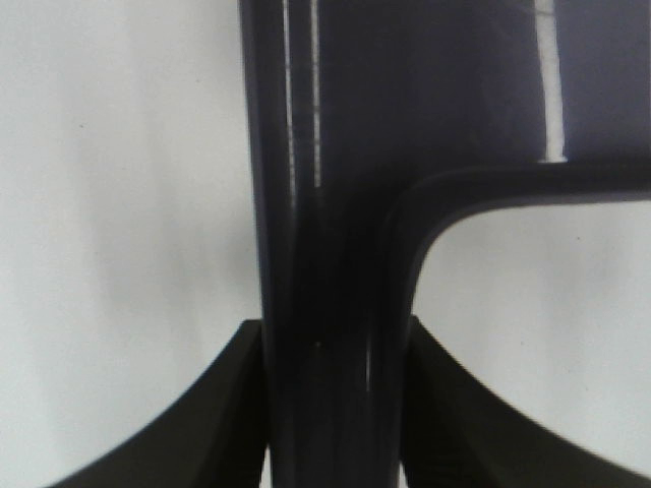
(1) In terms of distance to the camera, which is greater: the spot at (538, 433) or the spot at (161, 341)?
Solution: spot at (161, 341)
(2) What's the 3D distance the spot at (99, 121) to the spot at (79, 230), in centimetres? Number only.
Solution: 3.9
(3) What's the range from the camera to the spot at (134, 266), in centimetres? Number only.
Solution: 18.3
